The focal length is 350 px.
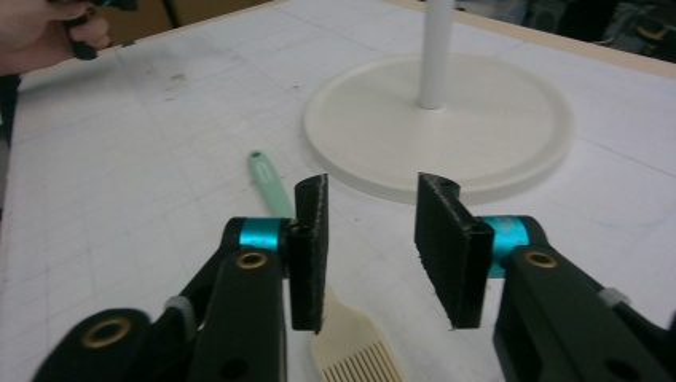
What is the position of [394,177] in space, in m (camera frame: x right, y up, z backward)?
(0.036, 0.008, -0.220)

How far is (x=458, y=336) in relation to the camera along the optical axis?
157 millimetres

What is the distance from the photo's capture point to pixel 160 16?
172.7 cm

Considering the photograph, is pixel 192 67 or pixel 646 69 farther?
pixel 192 67

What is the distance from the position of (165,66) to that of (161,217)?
11.35 inches

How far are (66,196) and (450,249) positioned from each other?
0.979 feet

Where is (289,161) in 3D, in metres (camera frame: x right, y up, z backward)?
(-0.037, 0.022, -0.265)

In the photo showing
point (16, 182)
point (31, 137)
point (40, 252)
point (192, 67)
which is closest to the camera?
point (40, 252)

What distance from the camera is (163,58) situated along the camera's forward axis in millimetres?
463

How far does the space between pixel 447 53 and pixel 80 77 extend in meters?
0.46

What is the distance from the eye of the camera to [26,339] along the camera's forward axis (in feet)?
0.59

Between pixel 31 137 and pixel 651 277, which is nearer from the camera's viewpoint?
pixel 651 277

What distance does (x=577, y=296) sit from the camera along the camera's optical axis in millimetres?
57

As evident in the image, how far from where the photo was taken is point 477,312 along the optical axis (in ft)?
0.25

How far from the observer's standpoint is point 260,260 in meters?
0.07

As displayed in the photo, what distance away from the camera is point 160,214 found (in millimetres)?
238

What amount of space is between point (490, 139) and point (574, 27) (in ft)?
4.83
